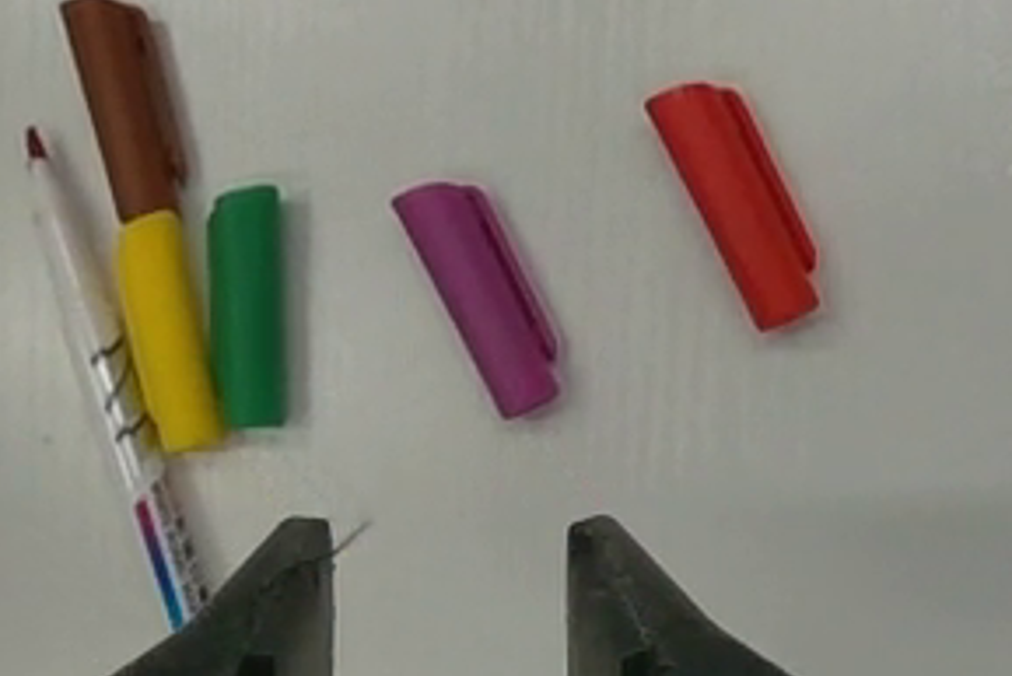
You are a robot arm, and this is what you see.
Measuring x from the photo's centre, increasing to the left, is the yellow cap at pixel (x=148, y=250)'s horizontal error negative or positive? Answer: Positive.
To make space for a caption beside the dark red cap at pixel (x=709, y=134), away from the brown cap at pixel (x=110, y=40), should the image be padded on the right or left edge? Answer: Right.
Suppose a half-photo thumbnail must exclude the dark red cap at pixel (x=709, y=134). Which half, left or right, should it show? Answer: Left.
If the image were flipped top to bottom before planning, on which side, right or left, would the green cap at pixel (x=243, y=222) appear? Answer: Left.
For a narrow frame that holds only half the photo, right or left, which half should go in so the green cap at pixel (x=243, y=222) is excluded? Answer: Right.
